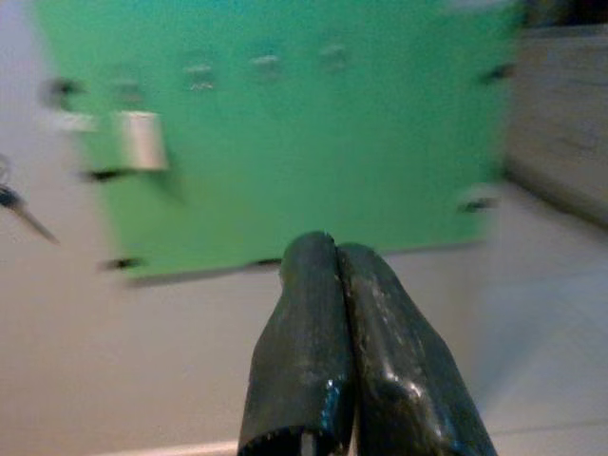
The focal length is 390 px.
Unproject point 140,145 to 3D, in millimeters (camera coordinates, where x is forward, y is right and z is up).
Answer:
(504, -217, 102)

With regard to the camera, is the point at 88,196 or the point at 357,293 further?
the point at 88,196

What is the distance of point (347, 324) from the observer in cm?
6.6

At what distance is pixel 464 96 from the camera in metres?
0.519

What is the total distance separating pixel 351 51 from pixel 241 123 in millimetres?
170

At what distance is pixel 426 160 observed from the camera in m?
0.557

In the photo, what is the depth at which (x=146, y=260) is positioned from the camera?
0.604 m

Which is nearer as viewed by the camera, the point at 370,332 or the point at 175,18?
the point at 370,332

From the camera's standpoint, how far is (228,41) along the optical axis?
47.1 cm

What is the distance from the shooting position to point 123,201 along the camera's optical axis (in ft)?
1.810

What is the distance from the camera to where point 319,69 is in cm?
49.3

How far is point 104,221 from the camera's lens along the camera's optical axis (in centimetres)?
56.5

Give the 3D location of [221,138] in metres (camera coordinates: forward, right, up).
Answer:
(0.522, -0.112, 0.115)

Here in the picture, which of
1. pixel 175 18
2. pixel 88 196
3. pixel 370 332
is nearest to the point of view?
pixel 370 332

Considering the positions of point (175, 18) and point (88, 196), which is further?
point (88, 196)

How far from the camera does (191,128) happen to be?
51.3 cm

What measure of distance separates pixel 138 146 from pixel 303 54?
24.8 centimetres

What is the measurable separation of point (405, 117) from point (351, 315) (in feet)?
1.657

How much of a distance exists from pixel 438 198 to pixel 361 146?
5.90 inches

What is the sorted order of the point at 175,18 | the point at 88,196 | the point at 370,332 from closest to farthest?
the point at 370,332 → the point at 175,18 → the point at 88,196

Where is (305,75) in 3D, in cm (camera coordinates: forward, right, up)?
(49.5, 0.2, 19.1)

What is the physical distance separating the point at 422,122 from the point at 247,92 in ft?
0.797

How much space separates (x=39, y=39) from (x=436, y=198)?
1.851 ft
